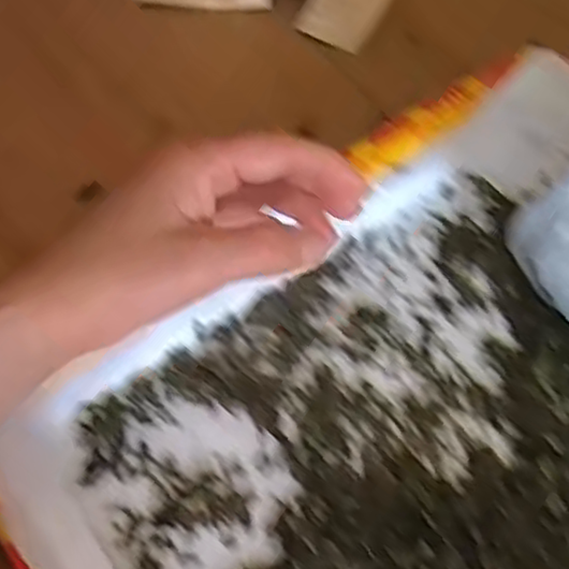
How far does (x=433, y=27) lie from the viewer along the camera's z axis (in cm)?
58.5

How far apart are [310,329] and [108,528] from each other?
14.8 cm

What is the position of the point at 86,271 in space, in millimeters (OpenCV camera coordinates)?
(-73, -5, 271)

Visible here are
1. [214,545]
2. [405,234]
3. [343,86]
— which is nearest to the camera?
[214,545]

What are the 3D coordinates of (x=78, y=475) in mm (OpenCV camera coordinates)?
(-102, 94, 368)

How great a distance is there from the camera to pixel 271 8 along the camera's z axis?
0.585 m

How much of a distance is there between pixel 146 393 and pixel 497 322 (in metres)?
0.205

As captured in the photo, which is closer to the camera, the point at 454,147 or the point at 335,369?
the point at 335,369

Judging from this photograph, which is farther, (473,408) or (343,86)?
(343,86)

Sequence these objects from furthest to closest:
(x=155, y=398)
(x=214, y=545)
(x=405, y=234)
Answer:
1. (x=405, y=234)
2. (x=155, y=398)
3. (x=214, y=545)

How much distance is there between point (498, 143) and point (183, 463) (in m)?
0.291

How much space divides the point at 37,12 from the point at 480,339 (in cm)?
41.2

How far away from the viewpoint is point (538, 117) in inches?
18.83

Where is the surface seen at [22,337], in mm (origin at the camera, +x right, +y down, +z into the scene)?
(-97, 20, 273)

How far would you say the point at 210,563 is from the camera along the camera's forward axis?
1.154 feet

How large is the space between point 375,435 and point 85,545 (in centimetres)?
15.2

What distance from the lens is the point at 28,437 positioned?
0.370m

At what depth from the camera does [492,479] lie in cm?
37.4

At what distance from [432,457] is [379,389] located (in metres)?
0.046

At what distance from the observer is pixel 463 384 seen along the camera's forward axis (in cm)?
40.4

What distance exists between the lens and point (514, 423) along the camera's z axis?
390 mm

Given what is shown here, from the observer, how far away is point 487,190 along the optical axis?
47.9 cm

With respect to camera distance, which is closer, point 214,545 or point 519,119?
point 214,545
